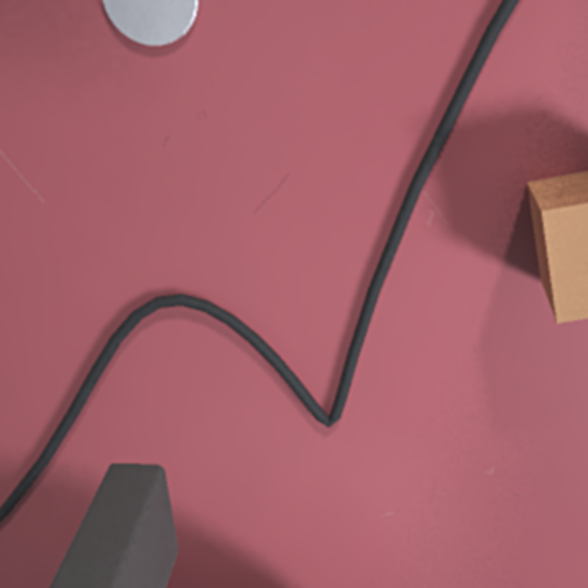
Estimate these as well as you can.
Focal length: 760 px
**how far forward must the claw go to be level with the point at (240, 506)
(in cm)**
10.5cm.

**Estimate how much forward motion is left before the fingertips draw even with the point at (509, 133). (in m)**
0.121m.

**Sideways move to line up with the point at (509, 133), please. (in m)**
0.024m right.

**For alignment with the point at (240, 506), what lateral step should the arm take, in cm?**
5.9cm left.

